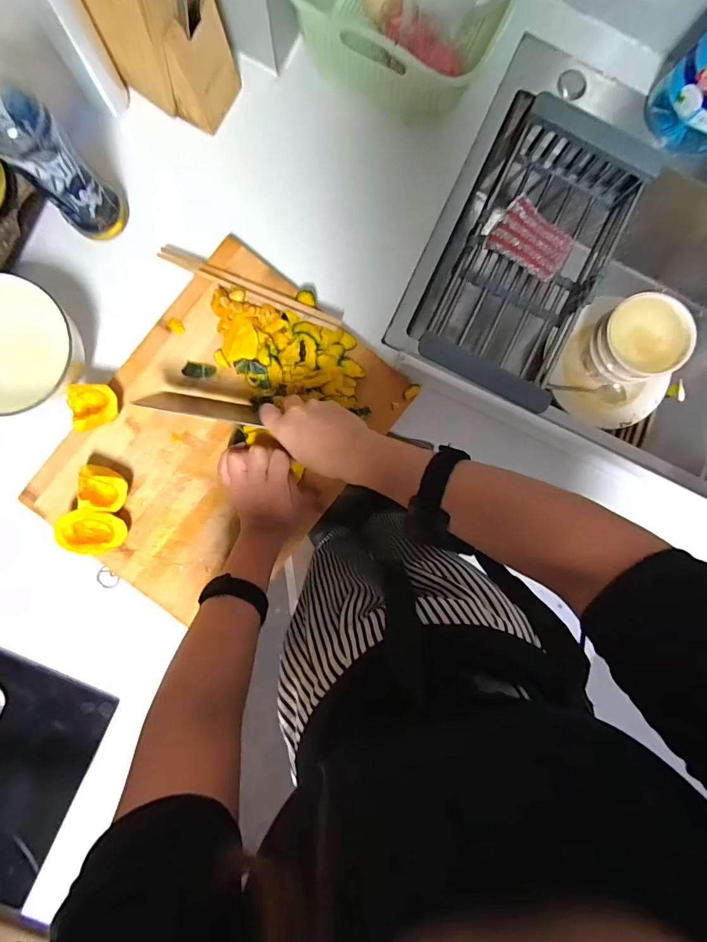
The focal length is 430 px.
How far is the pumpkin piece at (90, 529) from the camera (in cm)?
50.9
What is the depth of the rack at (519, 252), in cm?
62.1
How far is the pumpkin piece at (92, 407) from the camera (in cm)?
50.6
